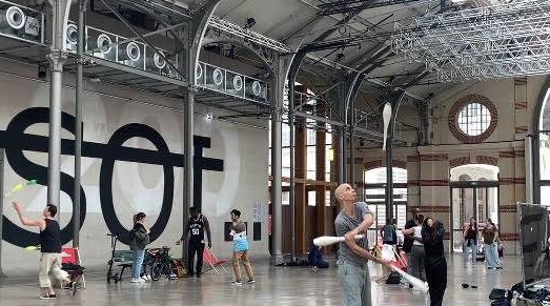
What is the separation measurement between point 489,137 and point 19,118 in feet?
70.9

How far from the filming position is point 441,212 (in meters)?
33.2

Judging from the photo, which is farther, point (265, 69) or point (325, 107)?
point (325, 107)

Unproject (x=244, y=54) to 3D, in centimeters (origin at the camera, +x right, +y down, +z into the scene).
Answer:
(-106, -345, 2618)

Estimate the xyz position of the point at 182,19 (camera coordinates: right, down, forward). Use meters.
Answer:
(-2.44, -3.53, 19.84)

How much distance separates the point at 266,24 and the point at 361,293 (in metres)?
16.6

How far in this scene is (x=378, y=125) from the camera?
108 feet

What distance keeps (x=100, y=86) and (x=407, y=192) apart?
60.0ft

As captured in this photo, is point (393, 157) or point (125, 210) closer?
point (125, 210)

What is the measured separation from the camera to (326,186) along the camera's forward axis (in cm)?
3090

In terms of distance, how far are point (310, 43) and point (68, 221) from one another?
9.80m

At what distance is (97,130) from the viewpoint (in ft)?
65.6

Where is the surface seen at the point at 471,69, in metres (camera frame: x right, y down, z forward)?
(6.90, -2.91, 26.16)

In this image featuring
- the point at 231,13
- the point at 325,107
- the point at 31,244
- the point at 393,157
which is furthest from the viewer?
the point at 393,157

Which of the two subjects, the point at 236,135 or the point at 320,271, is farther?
the point at 236,135

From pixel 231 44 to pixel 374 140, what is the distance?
1086 cm

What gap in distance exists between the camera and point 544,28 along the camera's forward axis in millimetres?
22026

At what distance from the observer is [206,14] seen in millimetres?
19586

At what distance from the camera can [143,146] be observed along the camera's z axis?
2153 centimetres

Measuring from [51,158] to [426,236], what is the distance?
8.23 m

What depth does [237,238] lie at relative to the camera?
15060mm

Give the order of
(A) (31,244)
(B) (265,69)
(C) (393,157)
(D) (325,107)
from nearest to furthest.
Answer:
1. (A) (31,244)
2. (B) (265,69)
3. (D) (325,107)
4. (C) (393,157)

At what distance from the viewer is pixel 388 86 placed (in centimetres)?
3125
